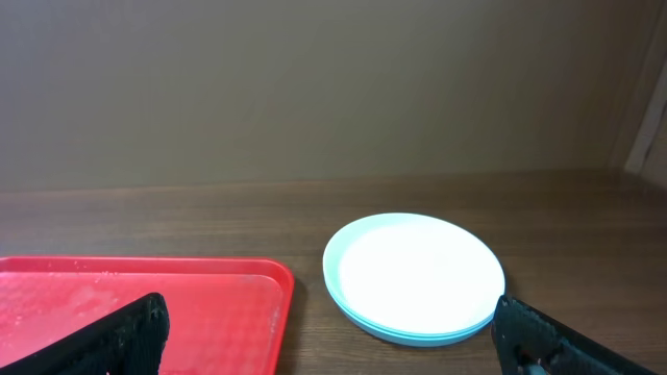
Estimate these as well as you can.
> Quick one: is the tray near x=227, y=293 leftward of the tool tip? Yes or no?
yes
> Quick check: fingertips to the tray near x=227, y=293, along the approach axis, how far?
21.2 cm
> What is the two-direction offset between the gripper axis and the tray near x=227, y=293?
left by 11.3 cm, down by 18.6 cm
